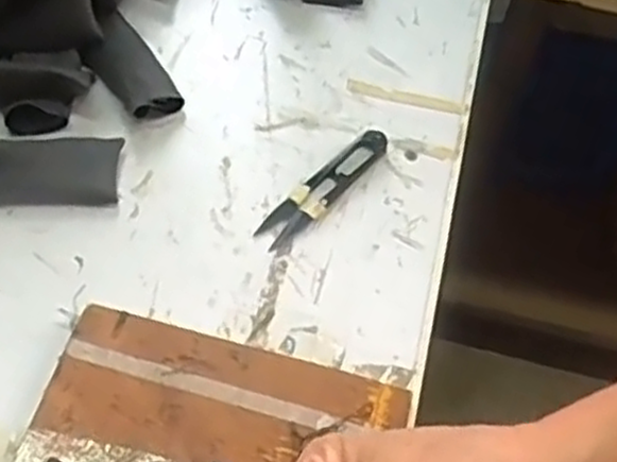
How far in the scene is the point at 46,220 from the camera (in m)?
0.482

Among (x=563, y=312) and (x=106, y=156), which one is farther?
(x=563, y=312)

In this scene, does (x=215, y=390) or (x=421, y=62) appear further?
(x=421, y=62)

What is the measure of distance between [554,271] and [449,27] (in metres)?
0.603

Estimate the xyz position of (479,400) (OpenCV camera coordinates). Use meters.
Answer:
(0.260, 0.257, 1.276)

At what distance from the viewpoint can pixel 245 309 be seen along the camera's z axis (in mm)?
460

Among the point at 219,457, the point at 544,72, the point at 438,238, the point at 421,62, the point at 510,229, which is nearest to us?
the point at 219,457

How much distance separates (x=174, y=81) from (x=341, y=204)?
0.461ft

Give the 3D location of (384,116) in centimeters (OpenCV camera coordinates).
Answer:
(4.9, -7.4, 53.1)

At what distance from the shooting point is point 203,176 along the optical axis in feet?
1.647

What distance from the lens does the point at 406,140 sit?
1.712 ft

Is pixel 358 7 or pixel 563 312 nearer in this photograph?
pixel 358 7

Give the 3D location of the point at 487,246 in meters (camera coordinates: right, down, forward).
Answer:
(0.234, 0.020, 1.083)

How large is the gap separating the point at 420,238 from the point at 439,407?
831 millimetres

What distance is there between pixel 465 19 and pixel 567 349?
0.717 m

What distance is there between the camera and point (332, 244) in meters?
0.482

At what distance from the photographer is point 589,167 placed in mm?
997

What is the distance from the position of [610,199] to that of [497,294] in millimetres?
195

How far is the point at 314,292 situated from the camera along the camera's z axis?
18.33 inches

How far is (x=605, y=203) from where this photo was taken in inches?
40.48

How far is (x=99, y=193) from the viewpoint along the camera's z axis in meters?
0.485

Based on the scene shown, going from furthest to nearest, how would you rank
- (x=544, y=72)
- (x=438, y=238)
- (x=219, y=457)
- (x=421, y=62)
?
(x=544, y=72), (x=421, y=62), (x=438, y=238), (x=219, y=457)

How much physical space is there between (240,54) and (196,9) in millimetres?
55
